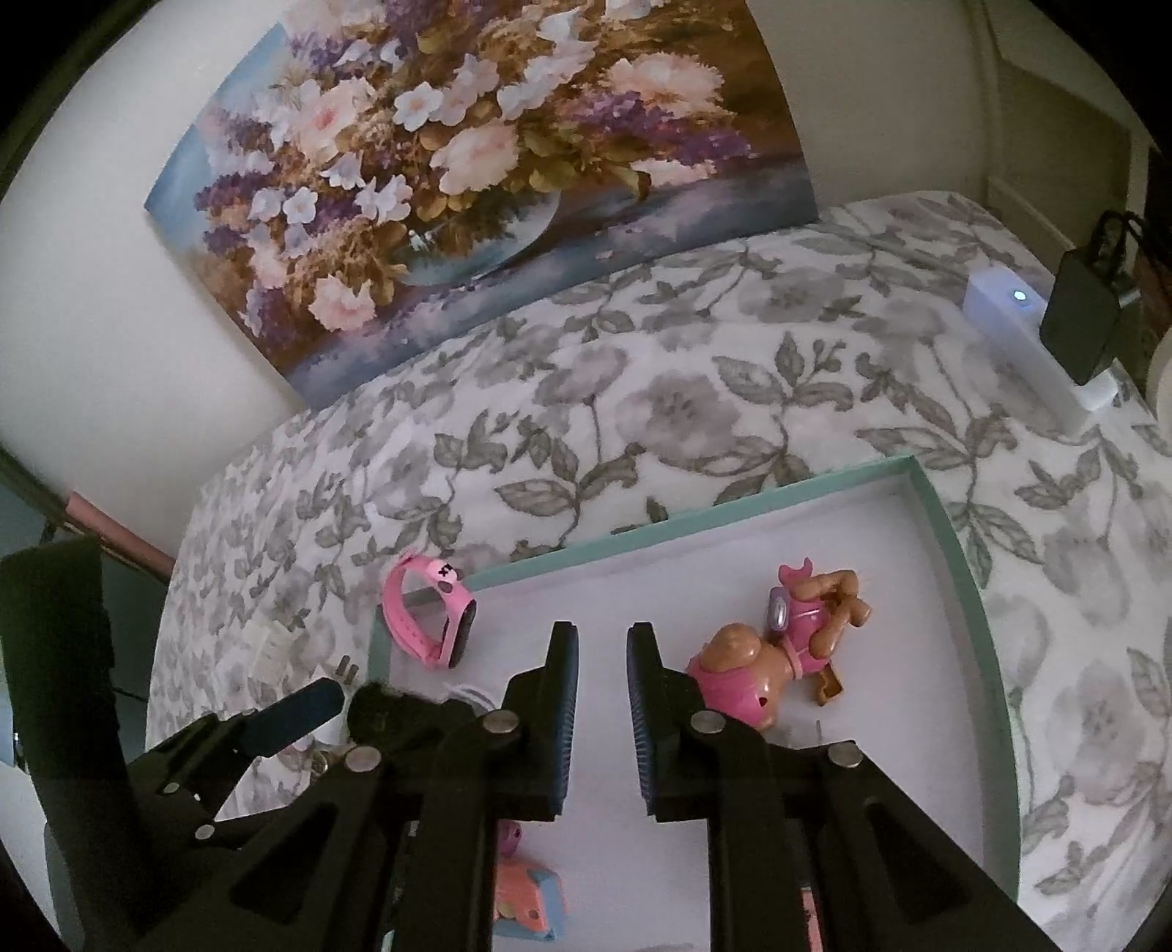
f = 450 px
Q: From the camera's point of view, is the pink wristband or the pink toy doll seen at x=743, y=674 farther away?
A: For the pink toy doll seen at x=743, y=674 versus the pink wristband, the deeper object is the pink wristband.
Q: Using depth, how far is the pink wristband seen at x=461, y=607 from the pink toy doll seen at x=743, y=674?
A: From the pink wristband seen at x=461, y=607 to the pink toy doll seen at x=743, y=674 it is 133 mm.
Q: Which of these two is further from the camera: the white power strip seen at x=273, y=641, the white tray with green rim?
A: In terms of distance to the camera, between the white power strip seen at x=273, y=641 and the white tray with green rim the larger belongs to the white power strip.
